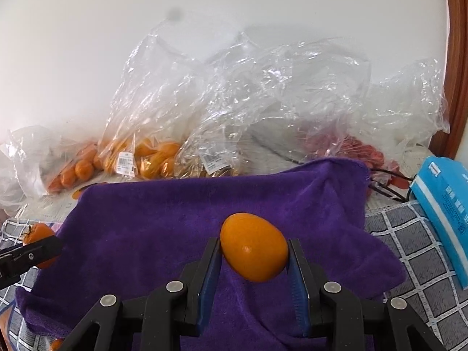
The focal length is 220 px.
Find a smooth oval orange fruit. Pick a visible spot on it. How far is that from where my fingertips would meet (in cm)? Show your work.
Where the fingertips would meet: pixel (255, 249), depth ≈ 12.9 cm
Smooth oval orange fruit: pixel (254, 246), depth ≈ 10.2 cm
Forward = object depth − fingertip depth = 10.2 − 12.9 = -2.7 cm
Right of the fingertips ≈ -0.1 cm
Down from the fingertips ≈ -1.0 cm
Distance = √(forward² + right² + down²) = √((-2.7)² + (-0.1)² + (-1.0)²) = 2.9 cm
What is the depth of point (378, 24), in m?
0.270
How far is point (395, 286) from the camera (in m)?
0.136
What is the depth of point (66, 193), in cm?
31.0
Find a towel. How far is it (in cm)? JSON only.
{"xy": [129, 238], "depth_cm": 23.1}
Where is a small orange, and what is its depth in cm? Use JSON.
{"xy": [84, 170], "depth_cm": 33.4}
